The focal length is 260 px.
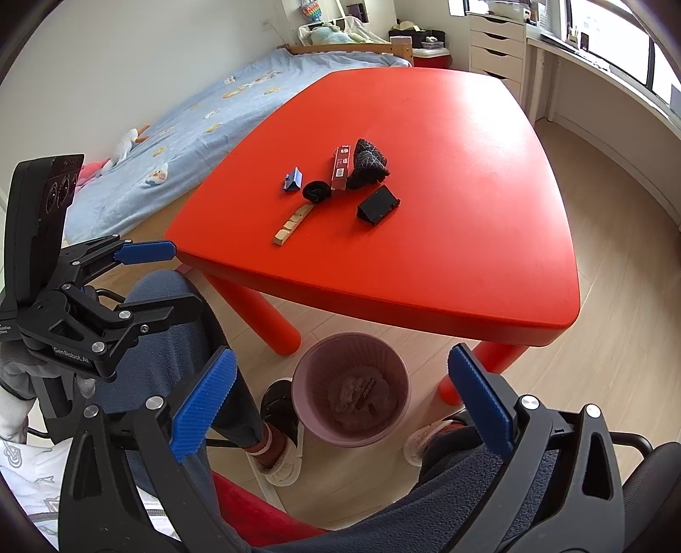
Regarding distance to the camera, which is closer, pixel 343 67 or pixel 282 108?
pixel 282 108

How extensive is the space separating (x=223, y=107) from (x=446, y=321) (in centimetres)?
121.7

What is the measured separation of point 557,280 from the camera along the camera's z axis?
0.576ft

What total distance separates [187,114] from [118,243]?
1388mm

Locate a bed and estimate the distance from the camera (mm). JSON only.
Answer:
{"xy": [192, 128], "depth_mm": 841}

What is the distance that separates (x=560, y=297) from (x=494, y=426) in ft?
0.58

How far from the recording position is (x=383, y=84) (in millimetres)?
488

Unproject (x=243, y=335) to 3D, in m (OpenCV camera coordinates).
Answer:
(-0.296, 0.182, 0.756)

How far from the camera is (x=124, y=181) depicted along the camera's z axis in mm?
772

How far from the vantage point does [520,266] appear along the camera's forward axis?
192 millimetres

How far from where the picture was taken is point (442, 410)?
21.14 inches

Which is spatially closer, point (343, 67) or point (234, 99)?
point (343, 67)

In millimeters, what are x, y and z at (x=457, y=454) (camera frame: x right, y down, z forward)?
(108, 165, 183)

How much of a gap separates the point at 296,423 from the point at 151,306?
548mm

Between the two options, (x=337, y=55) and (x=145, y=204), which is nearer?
(x=145, y=204)

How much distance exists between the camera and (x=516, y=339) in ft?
0.61

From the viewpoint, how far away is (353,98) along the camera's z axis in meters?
0.46

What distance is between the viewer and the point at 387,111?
391 millimetres
